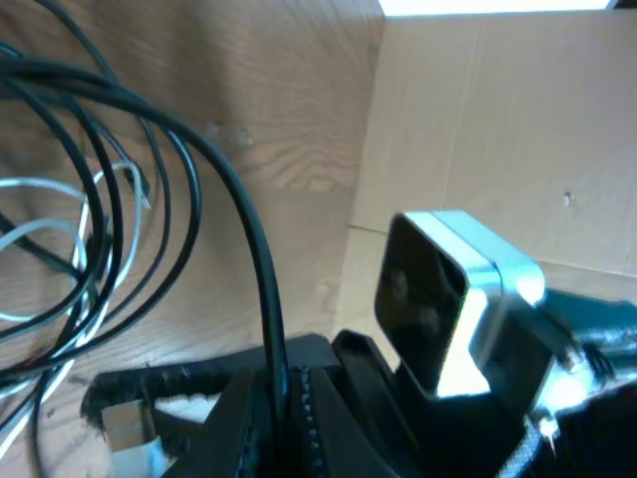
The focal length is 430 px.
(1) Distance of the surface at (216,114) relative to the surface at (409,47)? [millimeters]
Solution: 568 mm
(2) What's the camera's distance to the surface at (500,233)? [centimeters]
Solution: 79.3 cm
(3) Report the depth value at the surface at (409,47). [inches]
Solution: 32.2 in
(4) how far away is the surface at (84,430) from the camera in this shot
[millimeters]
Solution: 296 mm
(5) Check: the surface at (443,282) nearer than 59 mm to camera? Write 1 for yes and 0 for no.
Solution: 0
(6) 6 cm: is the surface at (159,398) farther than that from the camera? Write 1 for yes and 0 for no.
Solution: 1
